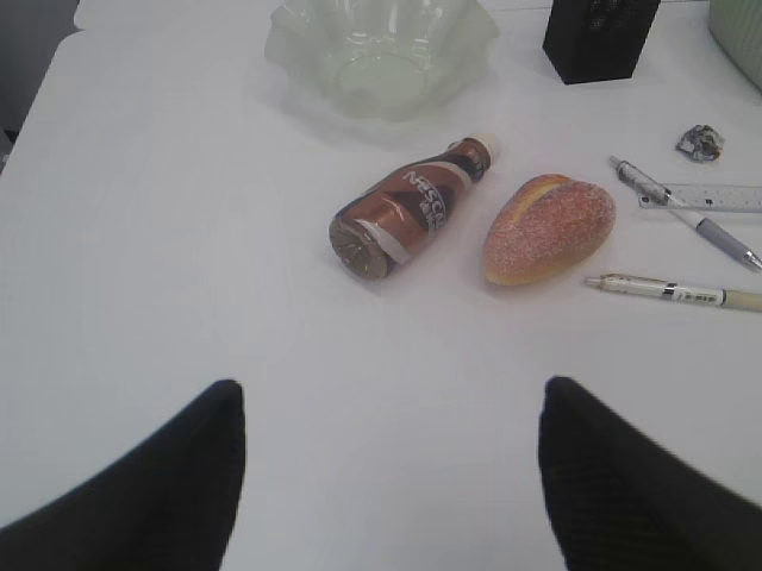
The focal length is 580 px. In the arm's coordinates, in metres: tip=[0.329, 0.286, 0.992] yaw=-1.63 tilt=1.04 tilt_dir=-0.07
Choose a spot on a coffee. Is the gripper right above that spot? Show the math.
Coffee: at (405, 214)
Spot straight below the gripper: below the image
Gap right in the image ~ 0.016 m
Gap up in the image ~ 0.232 m
Image right, in the arm's axes = (cos(yaw), sin(yaw)) = (cos(-1.63), sin(-1.63)) = (-0.059, -0.998)
Image up, in the arm's axes = (-sin(yaw), cos(yaw)) = (0.998, -0.059)
Move = gap right * image right + gap up * image up = 0.016 * (-0.059, -0.998) + 0.232 * (0.998, -0.059) = (0.231, -0.030) m
New position = tip + move = (0.329, 0.286) + (0.231, -0.030) = (0.560, 0.256) m
Length of the move = sqrt(0.231**2 + (-0.030)**2) = 0.233 m
Lined up (within 0.02 m)? 0.233 >= 0.02, so no
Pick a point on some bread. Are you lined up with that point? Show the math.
Bread: at (549, 230)
Spot straight below the gripper: below the image
Gap right in the image ~ 0.112 m
Gap up in the image ~ 0.217 m
Image right, in the arm's axes = (cos(yaw), sin(yaw)) = (cos(-1.63), sin(-1.63)) = (-0.059, -0.998)
Image up, in the arm's axes = (-sin(yaw), cos(yaw)) = (0.998, -0.059)
Move = gap right * image right + gap up * image up = 0.112 * (-0.059, -0.998) + 0.217 * (0.998, -0.059) = (0.210, -0.125) m
New position = tip + move = (0.329, 0.286) + (0.210, -0.125) = (0.539, 0.161) m
Length of the move = sqrt(0.210**2 + (-0.125)**2) = 0.244 m
Lined up (within 0.02 m)? 0.244 >= 0.02, so no
